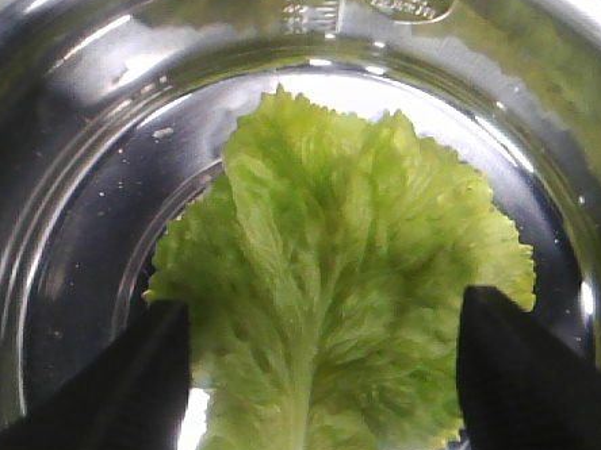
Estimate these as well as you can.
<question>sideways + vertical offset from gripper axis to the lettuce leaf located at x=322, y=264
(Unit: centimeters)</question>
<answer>It's 0.2 centimetres right and 3.1 centimetres down in the gripper's frame.</answer>
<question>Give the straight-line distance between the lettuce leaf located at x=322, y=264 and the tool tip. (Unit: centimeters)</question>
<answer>I'd put it at 8.7 centimetres.</answer>
